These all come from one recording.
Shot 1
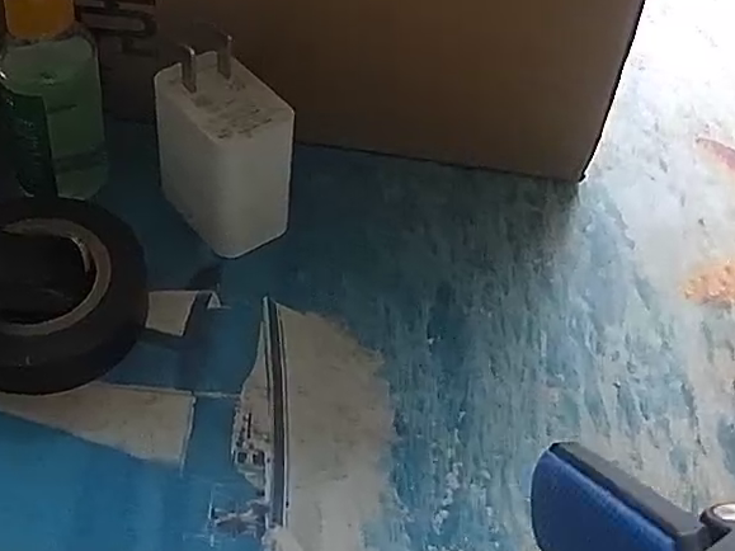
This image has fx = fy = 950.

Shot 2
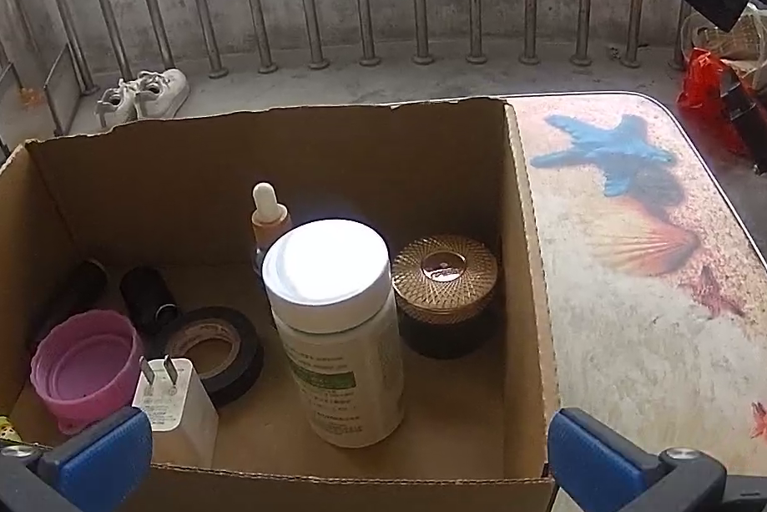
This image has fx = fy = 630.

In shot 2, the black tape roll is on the left.
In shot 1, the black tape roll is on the left.
